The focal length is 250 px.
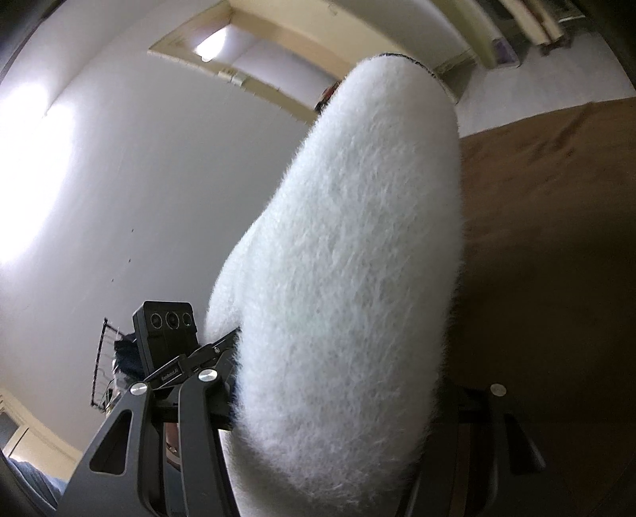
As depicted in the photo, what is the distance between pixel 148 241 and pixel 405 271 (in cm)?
149.0

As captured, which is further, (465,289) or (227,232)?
(227,232)

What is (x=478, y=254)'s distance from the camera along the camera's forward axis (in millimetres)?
280

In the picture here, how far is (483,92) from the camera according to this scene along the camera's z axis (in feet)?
3.145

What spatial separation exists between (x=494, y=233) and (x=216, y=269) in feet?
4.435

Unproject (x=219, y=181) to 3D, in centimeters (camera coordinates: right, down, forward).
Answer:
(-58.6, -52.3, 133.2)

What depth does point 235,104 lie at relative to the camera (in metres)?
1.336

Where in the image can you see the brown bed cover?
(557, 239)

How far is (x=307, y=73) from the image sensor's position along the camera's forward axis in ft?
10.407

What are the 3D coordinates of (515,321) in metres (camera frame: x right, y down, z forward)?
(0.218, 0.057, 0.201)

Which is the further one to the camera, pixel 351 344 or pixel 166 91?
pixel 166 91

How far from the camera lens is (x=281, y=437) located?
0.230 ft

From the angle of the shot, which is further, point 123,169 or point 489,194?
point 123,169

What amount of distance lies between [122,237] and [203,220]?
522 millimetres

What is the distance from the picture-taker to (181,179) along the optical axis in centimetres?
123.7

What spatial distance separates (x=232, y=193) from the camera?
1368 mm

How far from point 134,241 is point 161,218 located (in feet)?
0.706

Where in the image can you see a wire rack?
(108, 366)

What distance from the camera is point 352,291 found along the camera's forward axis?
0.075m
